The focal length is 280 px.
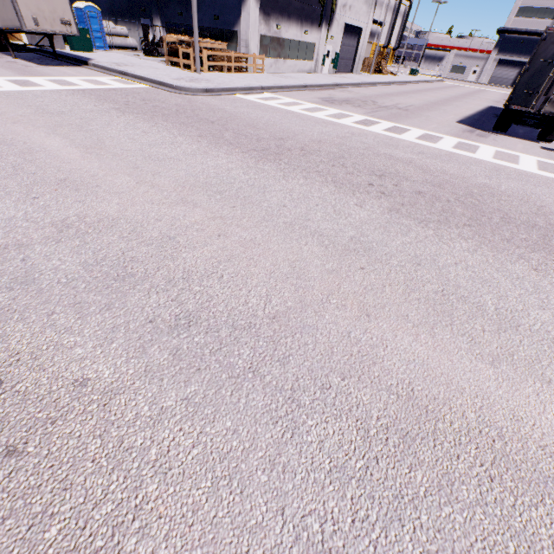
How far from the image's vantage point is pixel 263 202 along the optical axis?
5.29 meters

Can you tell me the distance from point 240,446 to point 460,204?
6.78 metres

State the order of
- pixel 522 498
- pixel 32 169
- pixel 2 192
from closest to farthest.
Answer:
pixel 522 498 → pixel 2 192 → pixel 32 169

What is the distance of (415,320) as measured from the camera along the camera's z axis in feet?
10.9

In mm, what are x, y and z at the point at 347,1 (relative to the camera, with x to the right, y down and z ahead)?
(7422, -29004, 29141)

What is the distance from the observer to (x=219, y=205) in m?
5.02

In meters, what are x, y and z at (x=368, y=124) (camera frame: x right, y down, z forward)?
(4.08, -6.83, 12.38)

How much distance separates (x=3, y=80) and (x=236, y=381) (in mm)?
16477

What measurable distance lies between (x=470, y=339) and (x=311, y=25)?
34.0m

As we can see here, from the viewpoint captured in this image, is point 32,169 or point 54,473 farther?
point 32,169

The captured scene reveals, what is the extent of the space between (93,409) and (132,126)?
8.61m

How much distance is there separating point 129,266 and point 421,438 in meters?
3.62

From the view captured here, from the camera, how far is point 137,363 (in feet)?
8.29

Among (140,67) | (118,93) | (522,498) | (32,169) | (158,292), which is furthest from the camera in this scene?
(140,67)

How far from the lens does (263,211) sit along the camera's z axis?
16.5ft

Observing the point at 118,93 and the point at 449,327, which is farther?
the point at 118,93

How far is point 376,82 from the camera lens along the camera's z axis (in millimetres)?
28734

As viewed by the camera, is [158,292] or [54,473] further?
[158,292]

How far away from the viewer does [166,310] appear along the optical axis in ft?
9.98

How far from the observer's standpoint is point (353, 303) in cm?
344

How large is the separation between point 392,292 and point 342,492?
2.43 metres

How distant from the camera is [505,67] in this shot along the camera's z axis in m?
59.4

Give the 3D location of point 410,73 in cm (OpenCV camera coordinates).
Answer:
(2419, -3687, 5009)
